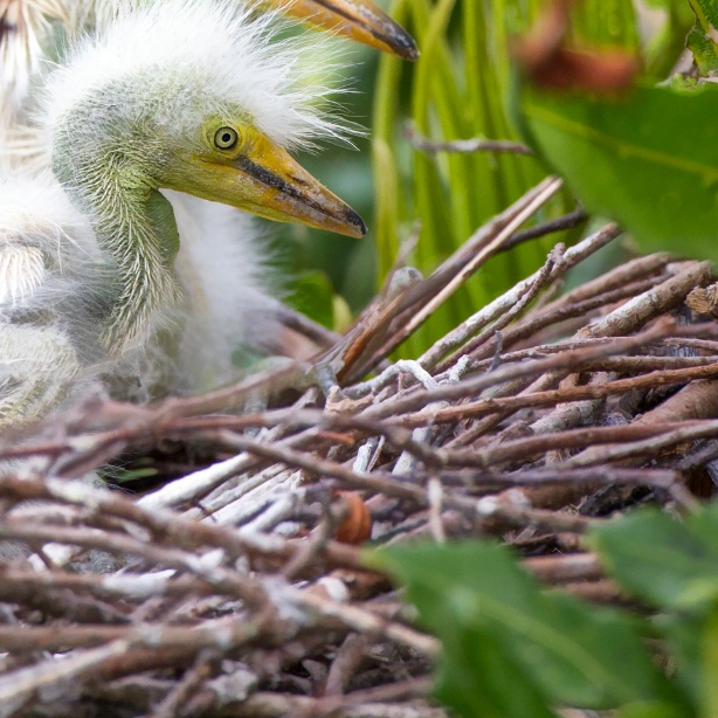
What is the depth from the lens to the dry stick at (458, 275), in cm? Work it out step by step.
Edges: (336, 375), (562, 183)
True size parallel to the image plane ≈ 8.7 cm
Apparent size = √((562 - 336)² + (375 - 183)²) = 297 px
Focal length ≈ 10580 px
Distance = focal length · true size / apparent size = 10580 · 8.7 / 297 = 309.9 cm
